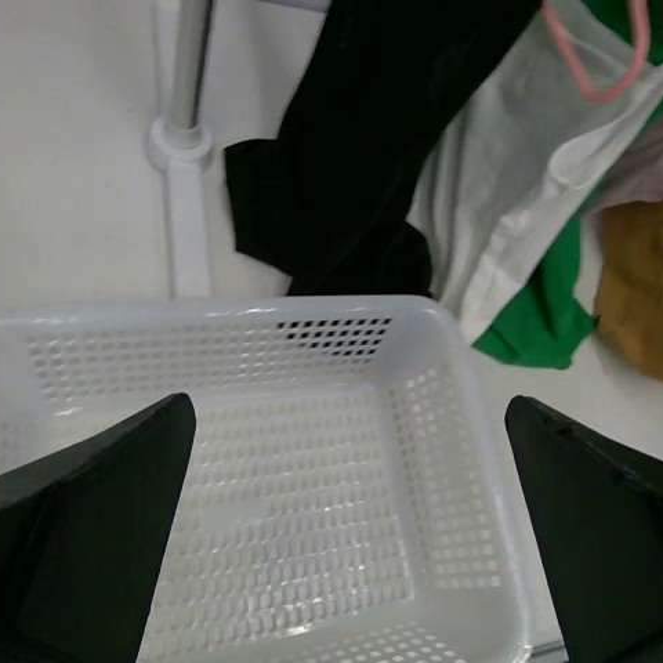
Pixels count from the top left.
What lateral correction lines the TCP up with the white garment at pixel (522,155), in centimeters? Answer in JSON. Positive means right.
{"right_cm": 12.8}
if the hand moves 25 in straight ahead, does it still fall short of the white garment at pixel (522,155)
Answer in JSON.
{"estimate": false}
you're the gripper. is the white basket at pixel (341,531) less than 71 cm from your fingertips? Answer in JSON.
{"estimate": true}
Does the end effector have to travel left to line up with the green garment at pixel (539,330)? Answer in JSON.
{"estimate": false}
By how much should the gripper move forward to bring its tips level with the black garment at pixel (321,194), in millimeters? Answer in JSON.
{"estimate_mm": 305}
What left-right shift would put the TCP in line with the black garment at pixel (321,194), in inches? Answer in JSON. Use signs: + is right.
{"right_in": -1.3}
